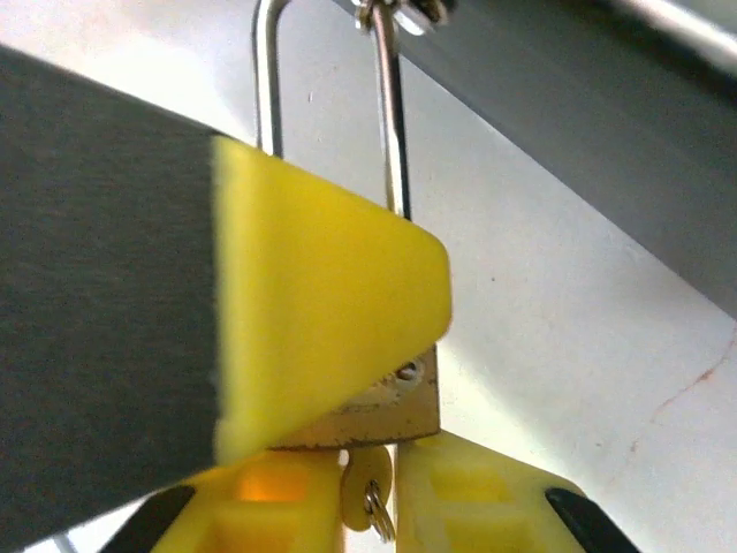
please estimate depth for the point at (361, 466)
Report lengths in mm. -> 74
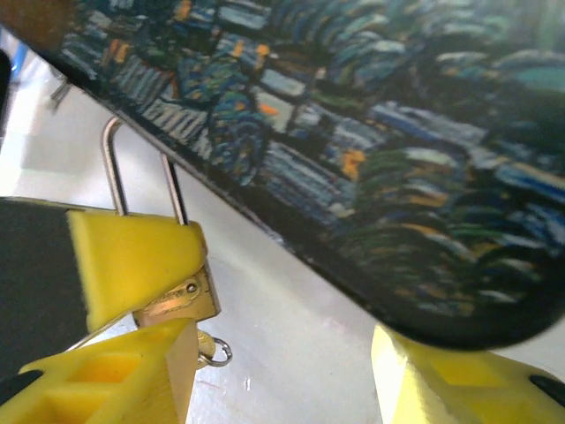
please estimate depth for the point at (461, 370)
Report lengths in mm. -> 71
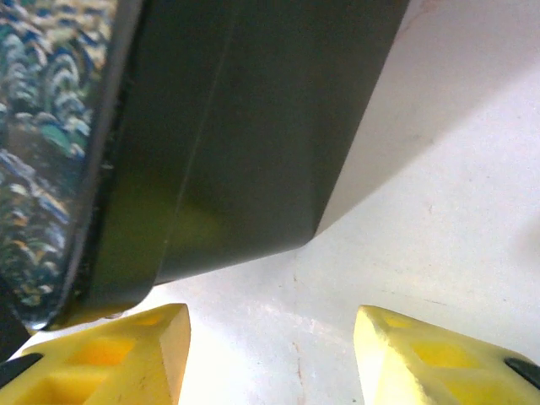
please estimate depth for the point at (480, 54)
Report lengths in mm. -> 90
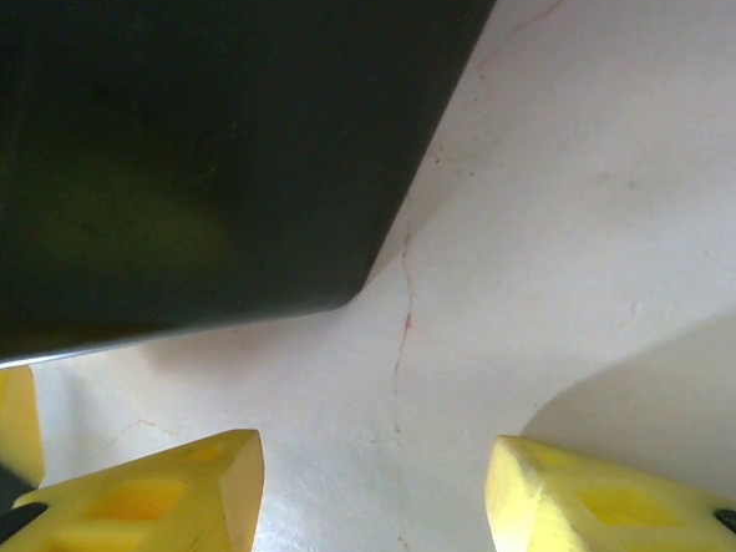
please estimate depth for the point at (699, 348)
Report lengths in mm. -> 74
